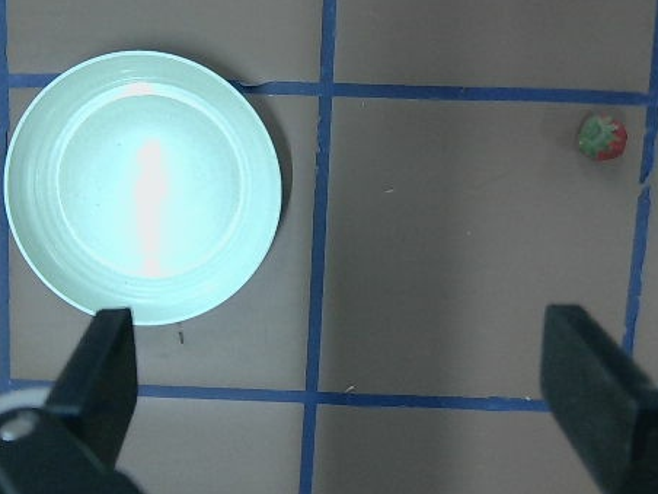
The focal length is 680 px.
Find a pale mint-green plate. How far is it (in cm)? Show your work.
Pixel: (141, 171)
Endpoints: (5, 187), (280, 187)
Apparent size = 280 − 5 = 275 px
Physical size ≈ 19.6 cm
Distance = focal length × physical size / apparent size = 680 × 19.6 / 275 = 48.5 cm
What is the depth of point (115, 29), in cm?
49.3
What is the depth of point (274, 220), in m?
0.487
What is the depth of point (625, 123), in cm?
49.6
